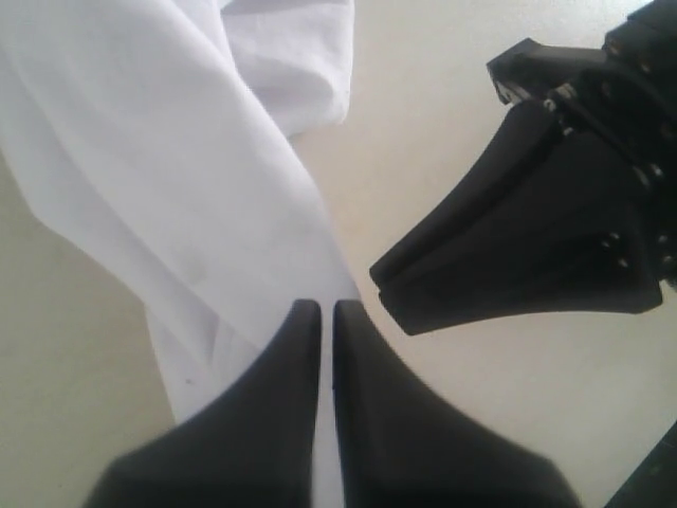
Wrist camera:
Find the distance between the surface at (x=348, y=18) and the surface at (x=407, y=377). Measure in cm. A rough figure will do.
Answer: About 19 cm
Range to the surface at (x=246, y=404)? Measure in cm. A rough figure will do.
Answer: About 8 cm
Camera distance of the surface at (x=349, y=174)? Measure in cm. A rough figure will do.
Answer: About 26 cm
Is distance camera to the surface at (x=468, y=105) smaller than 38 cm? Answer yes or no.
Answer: Yes
